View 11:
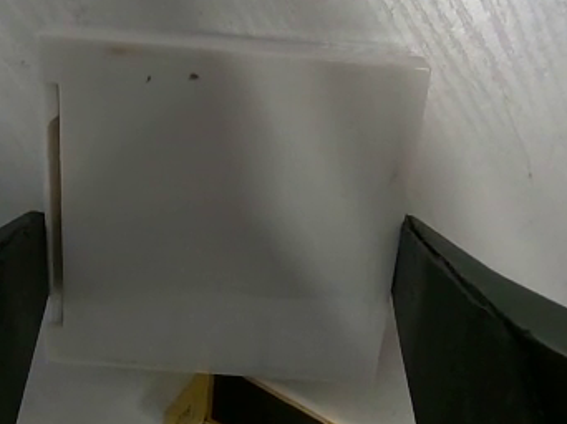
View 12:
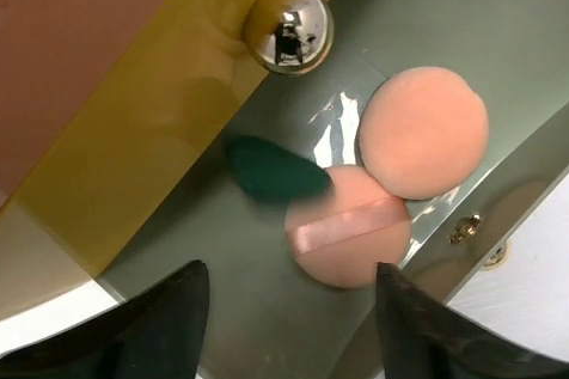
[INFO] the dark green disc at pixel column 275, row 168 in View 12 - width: 1.2 inches
